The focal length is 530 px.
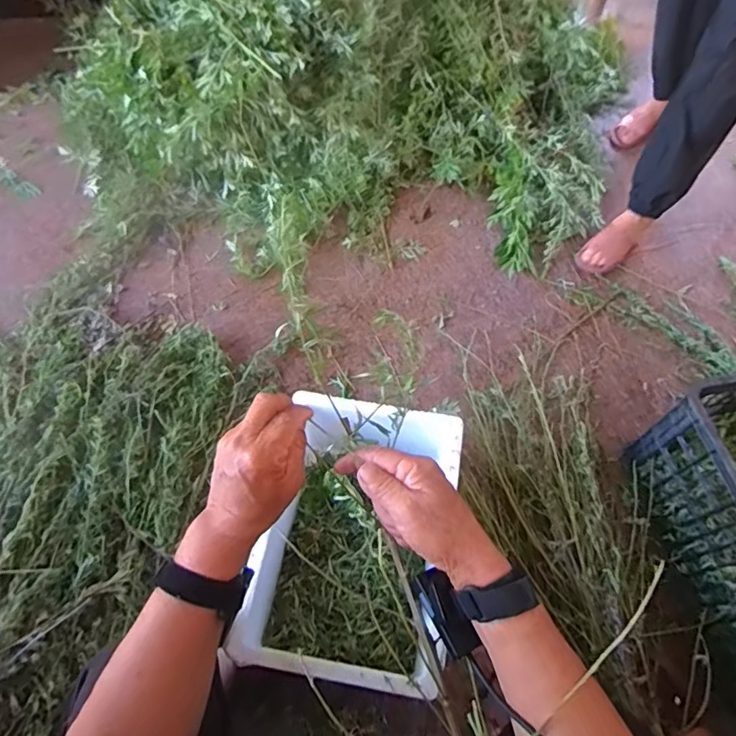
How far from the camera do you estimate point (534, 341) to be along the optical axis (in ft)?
3.89

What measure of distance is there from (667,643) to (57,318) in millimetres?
1333

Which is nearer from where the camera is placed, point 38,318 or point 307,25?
point 38,318

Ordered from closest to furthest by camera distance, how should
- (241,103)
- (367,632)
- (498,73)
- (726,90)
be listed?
(367,632) < (726,90) < (241,103) < (498,73)

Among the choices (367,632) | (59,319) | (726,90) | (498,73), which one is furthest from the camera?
(498,73)

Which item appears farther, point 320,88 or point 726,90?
point 320,88

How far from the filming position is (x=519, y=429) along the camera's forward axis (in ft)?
3.36

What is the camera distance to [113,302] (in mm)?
1203

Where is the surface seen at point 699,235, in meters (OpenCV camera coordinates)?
(0.854, -0.341, 1.355)

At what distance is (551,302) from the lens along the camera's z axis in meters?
1.25

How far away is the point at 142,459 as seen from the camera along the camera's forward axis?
957mm

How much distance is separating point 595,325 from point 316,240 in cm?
69.1

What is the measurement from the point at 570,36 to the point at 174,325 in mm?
1374

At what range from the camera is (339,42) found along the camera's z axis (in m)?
1.34

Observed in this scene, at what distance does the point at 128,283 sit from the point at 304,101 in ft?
2.22

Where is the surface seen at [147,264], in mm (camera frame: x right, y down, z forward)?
(-532, -249, 1266)

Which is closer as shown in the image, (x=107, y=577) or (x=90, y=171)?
(x=107, y=577)

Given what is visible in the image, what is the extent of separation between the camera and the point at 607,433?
1.09 meters

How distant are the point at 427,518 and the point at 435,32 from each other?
1.53m

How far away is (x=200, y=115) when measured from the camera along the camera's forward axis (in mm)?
1307

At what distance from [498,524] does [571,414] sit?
10.64 inches

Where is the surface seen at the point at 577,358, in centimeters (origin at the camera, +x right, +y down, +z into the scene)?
(46.8, -2.0, 117.5)

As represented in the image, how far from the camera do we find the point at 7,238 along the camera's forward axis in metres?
1.30
